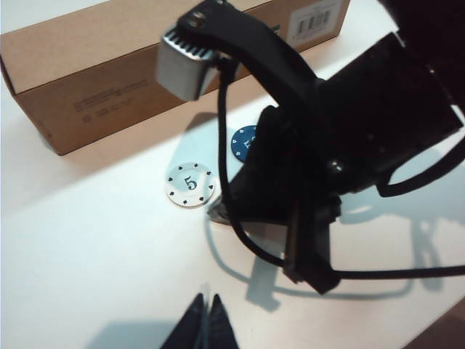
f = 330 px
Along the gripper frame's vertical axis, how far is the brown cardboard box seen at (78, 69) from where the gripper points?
It's 1.4 inches up.
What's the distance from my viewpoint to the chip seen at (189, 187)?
Looks like 9.9 inches.
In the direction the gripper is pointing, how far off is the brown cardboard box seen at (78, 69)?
That'd be 6.2 inches.
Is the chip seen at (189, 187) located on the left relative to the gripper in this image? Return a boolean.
True
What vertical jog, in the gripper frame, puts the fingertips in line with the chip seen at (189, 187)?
It's 2.0 inches down.
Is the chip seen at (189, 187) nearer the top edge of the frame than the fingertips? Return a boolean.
True.
